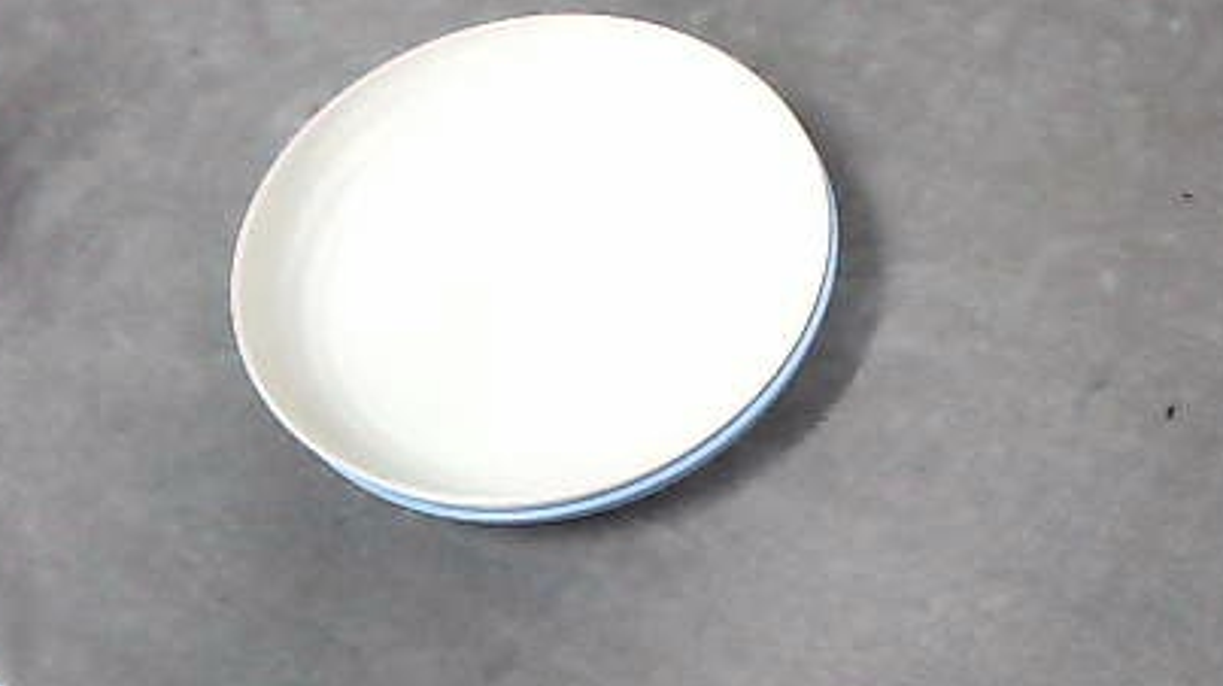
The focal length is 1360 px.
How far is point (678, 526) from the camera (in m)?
0.443
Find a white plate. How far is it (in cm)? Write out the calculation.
Location: (532, 268)
Edges: (335, 466), (737, 65)
Apparent size = sqrt((737 - 335)**2 + (466 - 65)**2) = 568 px
Physical size ~ 19.7 cm
Distance = focal length * physical size / apparent size = 1360 * 19.7 / 568 = 47.2 cm
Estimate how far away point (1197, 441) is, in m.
0.429
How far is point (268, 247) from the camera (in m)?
0.483
